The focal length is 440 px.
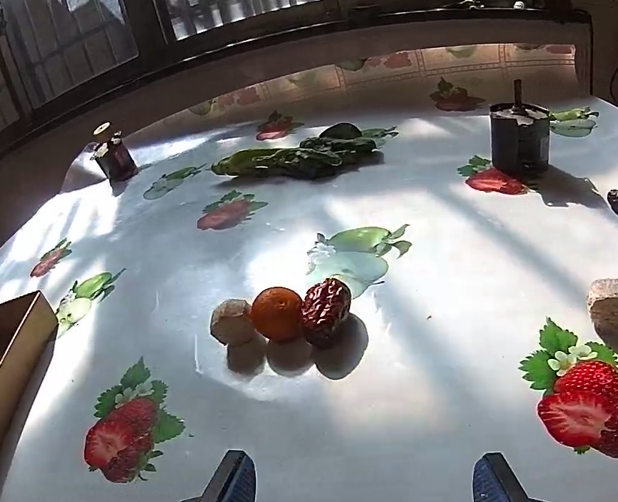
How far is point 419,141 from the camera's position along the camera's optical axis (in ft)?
1.625

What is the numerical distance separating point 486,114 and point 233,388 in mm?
492

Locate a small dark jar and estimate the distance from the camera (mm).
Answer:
(116, 156), 706 mm

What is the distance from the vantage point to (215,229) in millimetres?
422

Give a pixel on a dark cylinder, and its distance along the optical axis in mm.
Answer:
[519, 139], 364 mm

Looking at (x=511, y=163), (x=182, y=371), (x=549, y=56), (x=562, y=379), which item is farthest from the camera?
(x=549, y=56)

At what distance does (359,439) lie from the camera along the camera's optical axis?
0.196 meters

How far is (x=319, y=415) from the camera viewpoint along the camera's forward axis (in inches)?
8.43

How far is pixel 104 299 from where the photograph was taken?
1.232 ft

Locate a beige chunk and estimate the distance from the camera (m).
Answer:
(231, 321), 0.263 m

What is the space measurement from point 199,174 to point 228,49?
87.0cm

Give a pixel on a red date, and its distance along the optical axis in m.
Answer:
[326, 302], 0.253 m

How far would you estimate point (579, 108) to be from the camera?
493 millimetres

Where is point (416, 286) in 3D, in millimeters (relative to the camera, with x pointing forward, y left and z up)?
(281, -70, -22)

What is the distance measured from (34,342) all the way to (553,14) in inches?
56.57

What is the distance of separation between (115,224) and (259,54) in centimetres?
91.9

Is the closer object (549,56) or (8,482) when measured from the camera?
(8,482)

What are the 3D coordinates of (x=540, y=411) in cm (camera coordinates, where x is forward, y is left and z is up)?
(17.9, -11.1, -7.4)

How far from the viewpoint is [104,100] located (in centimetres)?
135.9

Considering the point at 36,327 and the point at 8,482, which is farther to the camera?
the point at 36,327

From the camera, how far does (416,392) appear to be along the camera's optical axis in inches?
8.27
